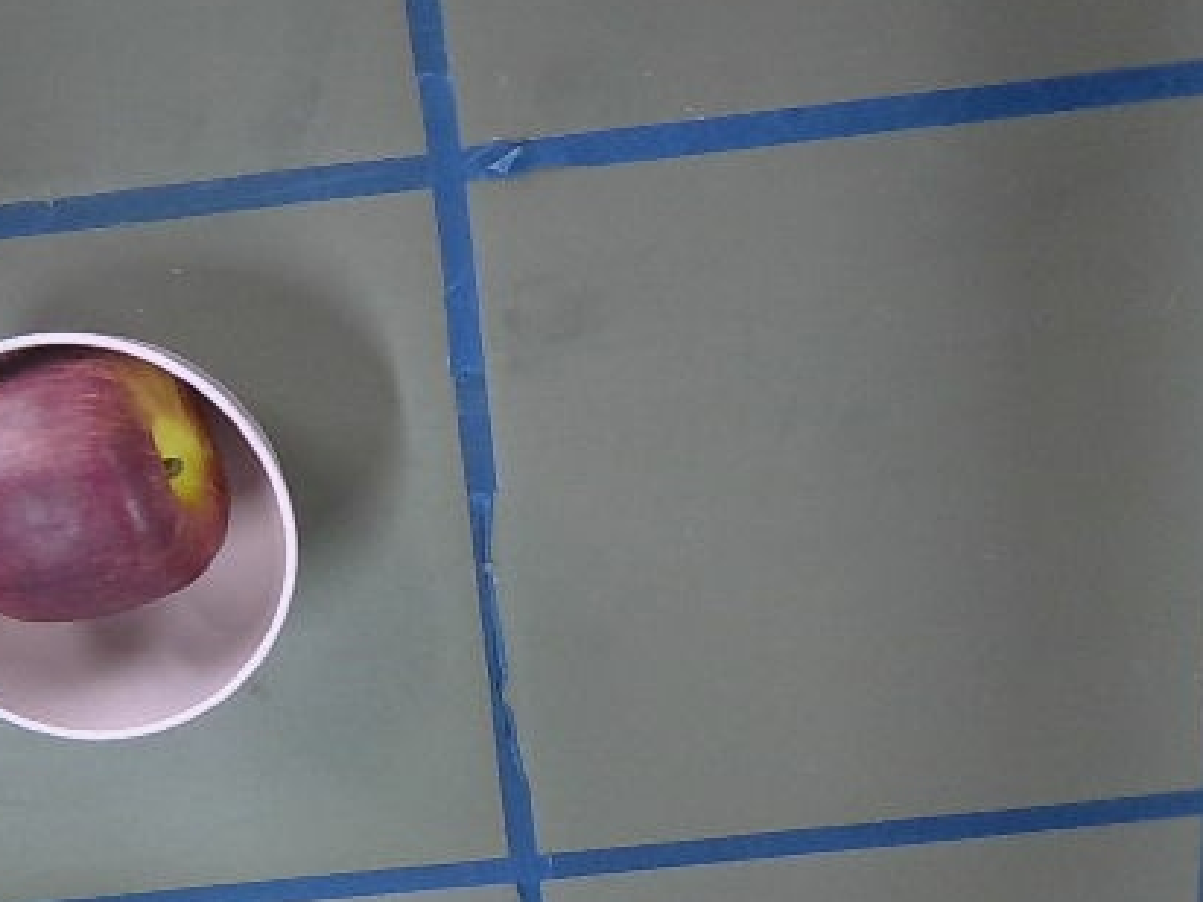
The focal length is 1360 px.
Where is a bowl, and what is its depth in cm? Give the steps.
Position in the image: (129, 672)
Endpoints: (81, 334), (81, 737)
Size in pixels = 737 - 334 = 403 px
Physical size ≈ 11.7 cm
Distance = focal length · physical size / size in pixels = 1360 · 11.7 / 403 = 39.5 cm
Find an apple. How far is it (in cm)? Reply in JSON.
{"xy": [71, 474], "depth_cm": 35.3}
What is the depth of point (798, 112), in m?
0.39
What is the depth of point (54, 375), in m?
0.36
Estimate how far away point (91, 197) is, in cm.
40.0
